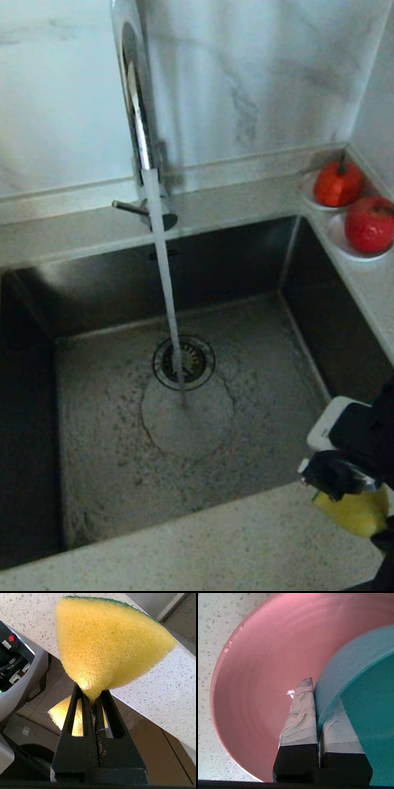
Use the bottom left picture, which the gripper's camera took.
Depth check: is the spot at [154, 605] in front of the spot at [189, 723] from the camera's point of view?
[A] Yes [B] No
[B] No
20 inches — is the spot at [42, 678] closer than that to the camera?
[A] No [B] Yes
[A] No
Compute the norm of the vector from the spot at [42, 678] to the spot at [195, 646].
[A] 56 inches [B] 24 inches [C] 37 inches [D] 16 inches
[C] 37 inches
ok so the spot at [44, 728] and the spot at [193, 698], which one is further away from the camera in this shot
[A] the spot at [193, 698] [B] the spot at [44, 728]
[B] the spot at [44, 728]
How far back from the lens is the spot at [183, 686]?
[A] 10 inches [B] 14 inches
[A] 10 inches
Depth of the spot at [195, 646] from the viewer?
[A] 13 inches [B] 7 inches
[A] 13 inches
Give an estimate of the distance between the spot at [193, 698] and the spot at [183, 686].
1 inch.
